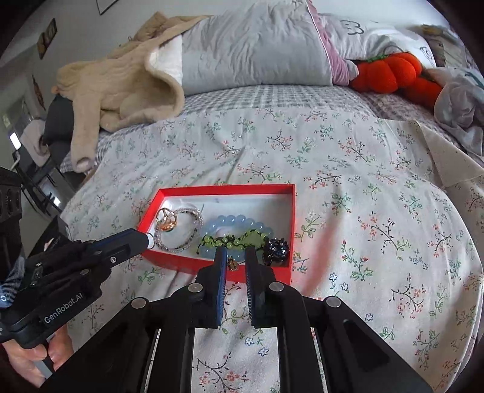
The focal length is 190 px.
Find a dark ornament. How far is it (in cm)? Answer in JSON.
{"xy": [277, 249], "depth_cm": 14.1}
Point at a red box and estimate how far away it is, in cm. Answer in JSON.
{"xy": [224, 190], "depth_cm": 21.3}
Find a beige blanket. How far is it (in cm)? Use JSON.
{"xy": [121, 88], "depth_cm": 69.3}
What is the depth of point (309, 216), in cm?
22.0
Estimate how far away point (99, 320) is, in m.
0.172
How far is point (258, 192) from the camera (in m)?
0.203
